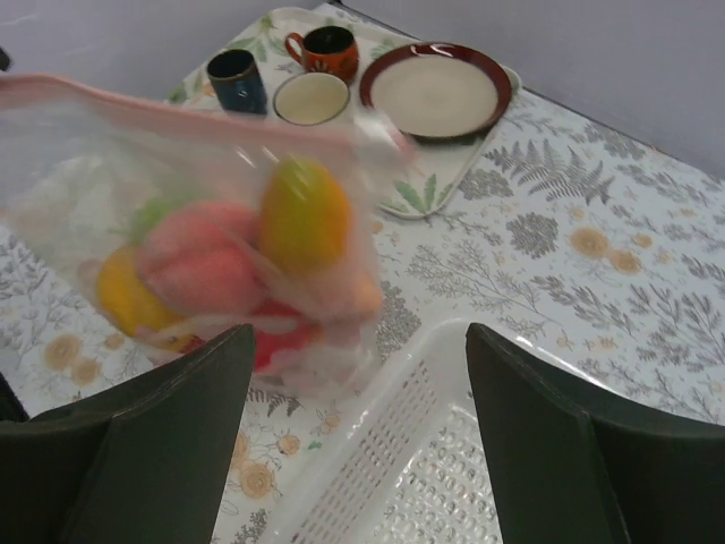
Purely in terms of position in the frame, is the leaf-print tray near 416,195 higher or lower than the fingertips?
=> higher
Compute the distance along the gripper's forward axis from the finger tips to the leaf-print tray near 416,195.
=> approximately 34cm
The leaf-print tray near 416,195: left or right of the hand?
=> right
